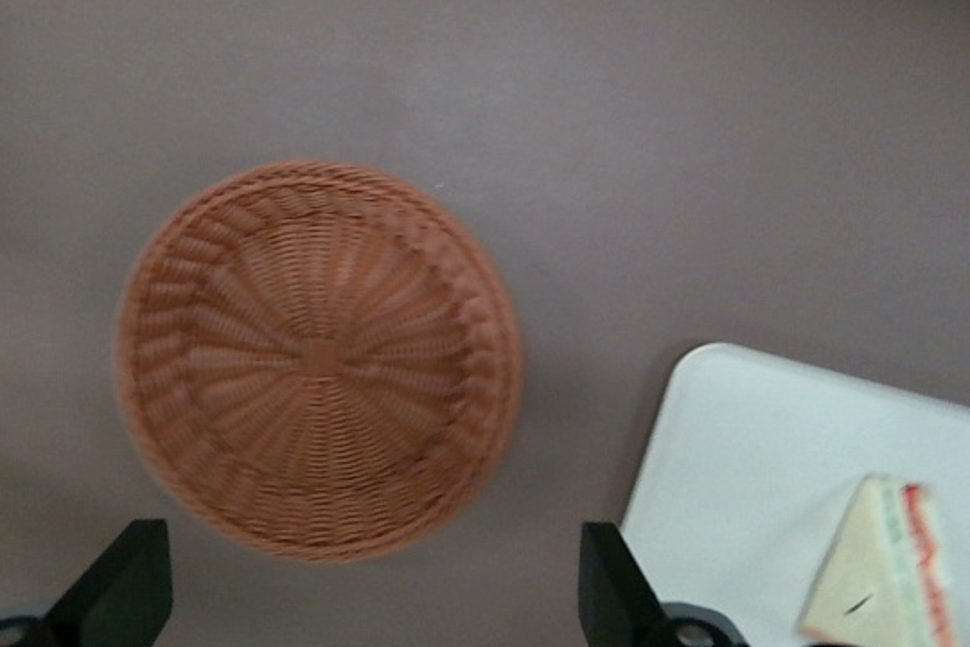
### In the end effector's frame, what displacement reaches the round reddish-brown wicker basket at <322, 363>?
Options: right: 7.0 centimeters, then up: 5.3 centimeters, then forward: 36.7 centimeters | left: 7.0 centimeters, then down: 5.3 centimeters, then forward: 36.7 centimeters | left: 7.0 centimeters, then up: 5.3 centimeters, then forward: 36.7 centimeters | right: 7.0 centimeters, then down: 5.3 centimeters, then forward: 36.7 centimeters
left: 7.0 centimeters, then down: 5.3 centimeters, then forward: 36.7 centimeters

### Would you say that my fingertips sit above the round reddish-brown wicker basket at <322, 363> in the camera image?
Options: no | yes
no

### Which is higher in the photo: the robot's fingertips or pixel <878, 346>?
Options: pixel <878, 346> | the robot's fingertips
pixel <878, 346>

